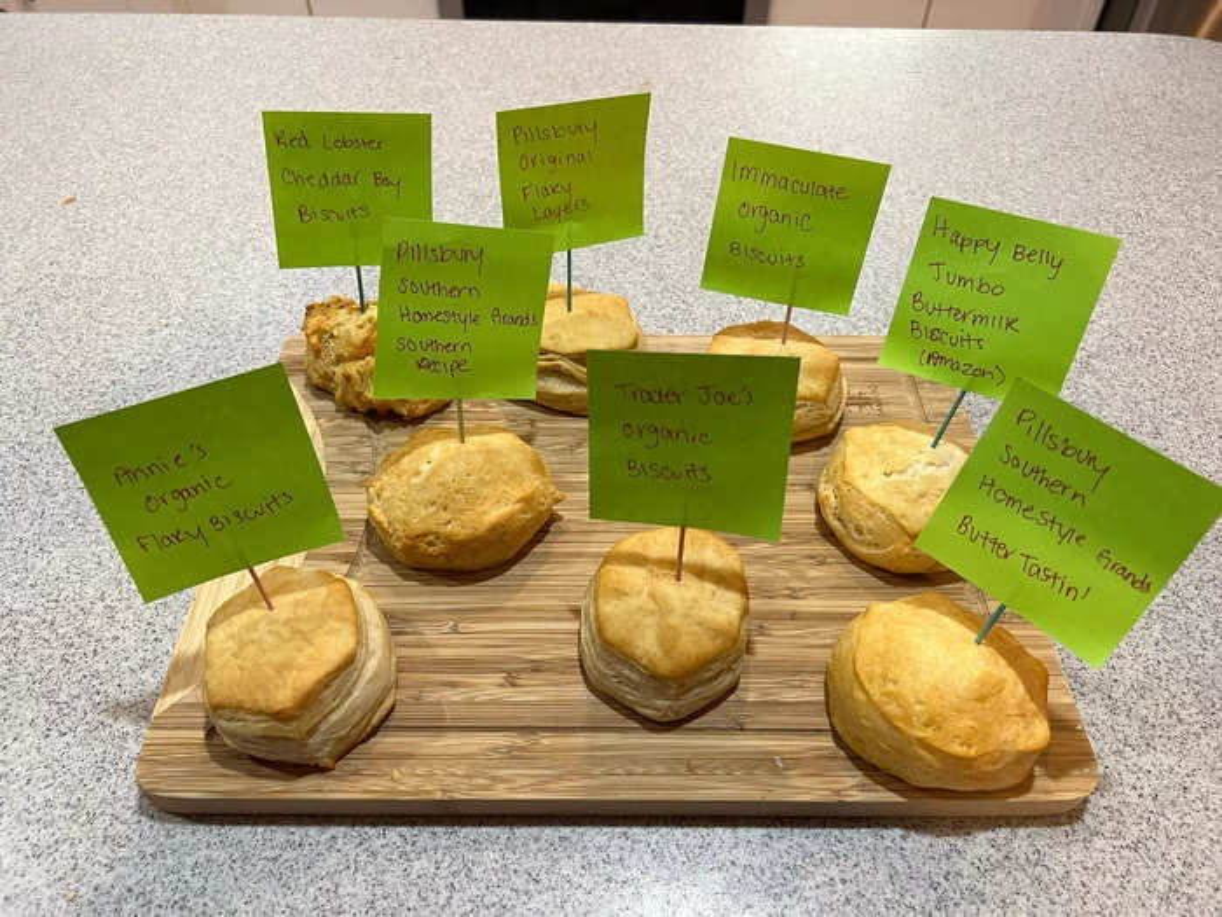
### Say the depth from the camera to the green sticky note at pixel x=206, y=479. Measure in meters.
I'd say 0.369 m.

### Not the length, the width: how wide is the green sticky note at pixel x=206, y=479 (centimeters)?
Maybe 7.8 cm.

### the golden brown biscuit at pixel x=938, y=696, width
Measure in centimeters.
About 7.8 cm, judging by the image.

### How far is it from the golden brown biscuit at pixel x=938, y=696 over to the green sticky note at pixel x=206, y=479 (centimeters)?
Around 25.1 cm, point to point.

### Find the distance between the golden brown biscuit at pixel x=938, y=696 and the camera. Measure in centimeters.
The camera is 37.0 cm from the golden brown biscuit at pixel x=938, y=696.

